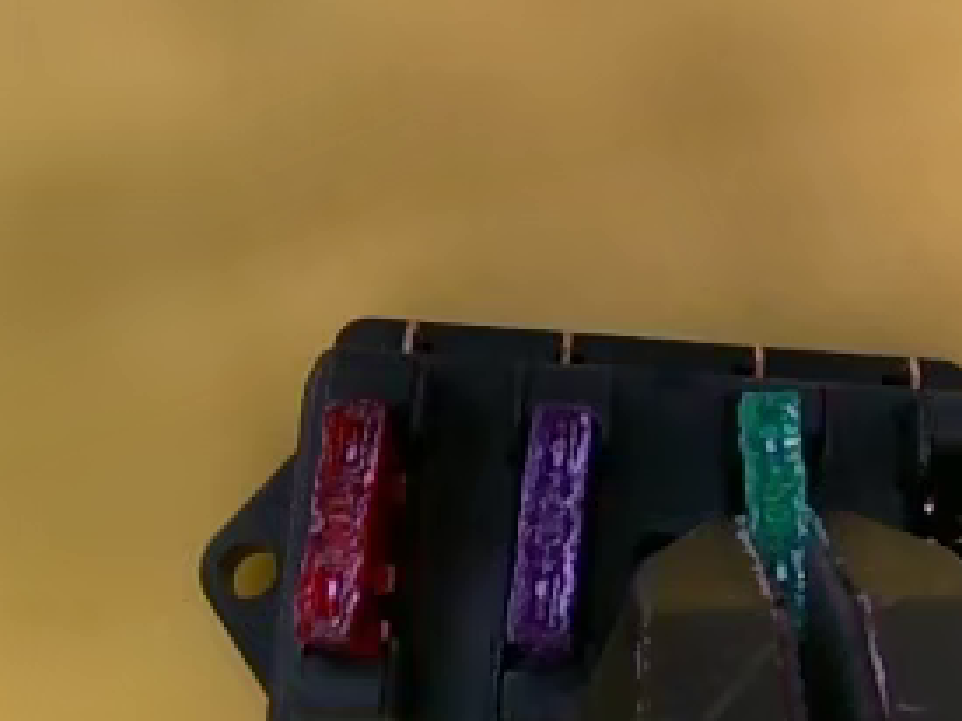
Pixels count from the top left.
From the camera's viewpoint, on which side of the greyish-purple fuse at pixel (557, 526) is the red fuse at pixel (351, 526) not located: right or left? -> Right.
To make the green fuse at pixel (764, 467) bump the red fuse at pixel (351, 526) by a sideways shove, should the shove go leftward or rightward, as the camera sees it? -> Leftward.
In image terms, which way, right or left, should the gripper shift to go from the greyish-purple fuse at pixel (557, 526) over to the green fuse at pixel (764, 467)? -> Right.
